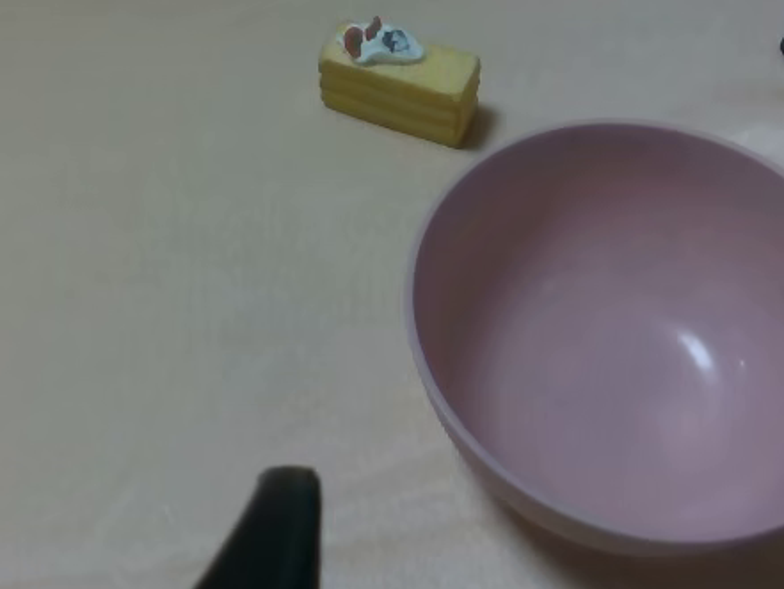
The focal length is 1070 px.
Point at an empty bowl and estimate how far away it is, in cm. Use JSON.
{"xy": [651, 330], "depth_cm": 41.2}
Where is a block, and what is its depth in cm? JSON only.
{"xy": [400, 80], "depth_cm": 46.4}
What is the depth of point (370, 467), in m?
0.394
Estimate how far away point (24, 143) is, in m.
0.494
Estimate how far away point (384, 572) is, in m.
0.372
